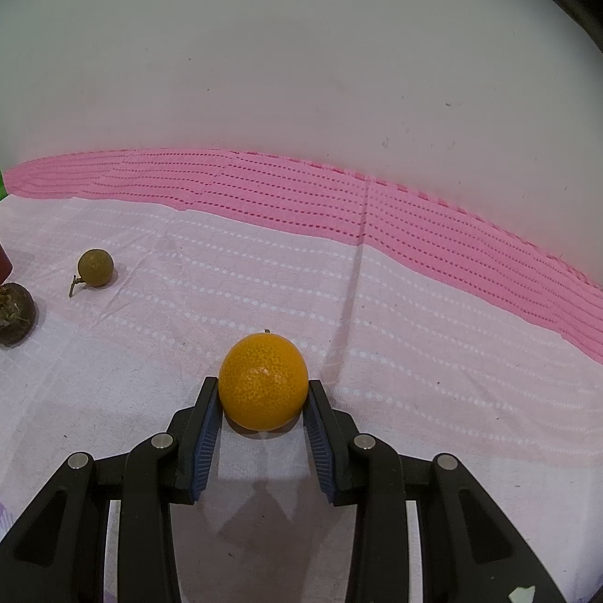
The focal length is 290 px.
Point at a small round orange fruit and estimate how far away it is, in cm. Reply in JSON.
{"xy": [263, 382], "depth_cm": 10.0}
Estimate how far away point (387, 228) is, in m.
0.219
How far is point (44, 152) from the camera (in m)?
0.374
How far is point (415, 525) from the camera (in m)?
0.084
